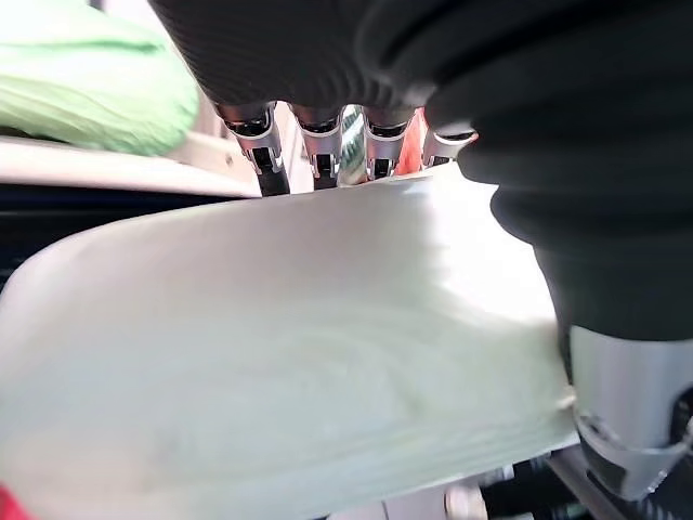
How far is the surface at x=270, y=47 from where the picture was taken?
0.063 meters
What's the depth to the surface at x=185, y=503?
0.091 meters
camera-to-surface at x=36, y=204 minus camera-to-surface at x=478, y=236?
0.034 meters
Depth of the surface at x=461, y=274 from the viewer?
0.112 meters
